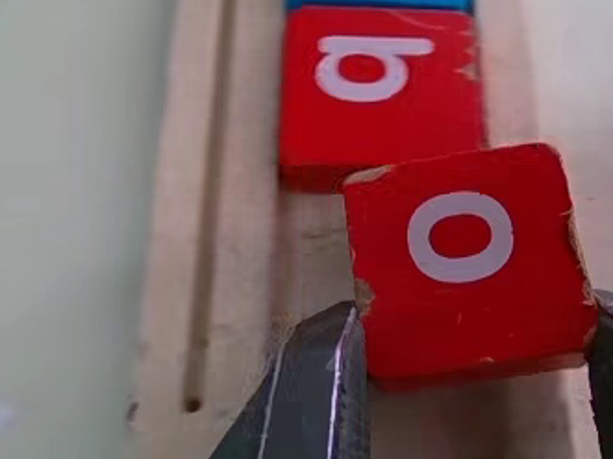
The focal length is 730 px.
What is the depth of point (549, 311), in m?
0.09
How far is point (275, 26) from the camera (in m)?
0.13
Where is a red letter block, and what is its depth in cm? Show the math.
Pixel: (380, 87)
Endpoints: (282, 99), (480, 99)
Size in the image = 480 − 282 = 198 px
Real size ≈ 3.3 cm
Distance from the camera = focal length × real size ÷ size in the image = 730 × 3.3 ÷ 198 = 12.2 cm
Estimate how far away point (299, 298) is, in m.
0.12
